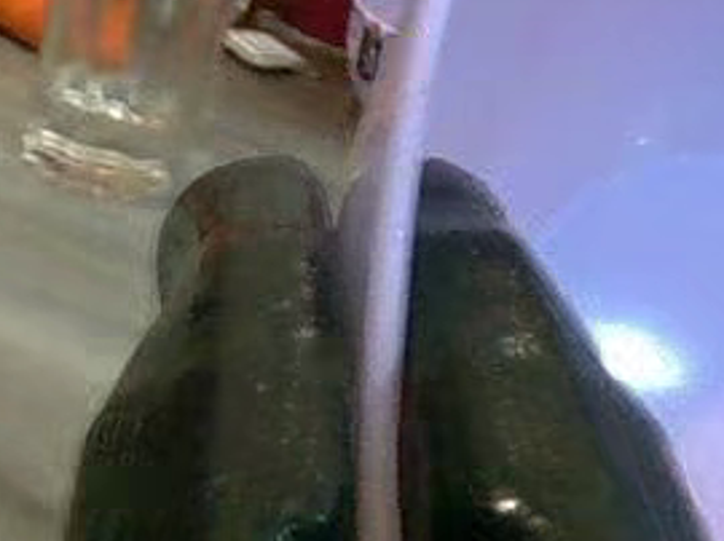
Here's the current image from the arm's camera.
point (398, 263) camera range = 6.8cm.
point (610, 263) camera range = 13.2cm.
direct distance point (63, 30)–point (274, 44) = 24.3cm.
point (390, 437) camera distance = 6.5cm.
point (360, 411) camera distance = 6.5cm.
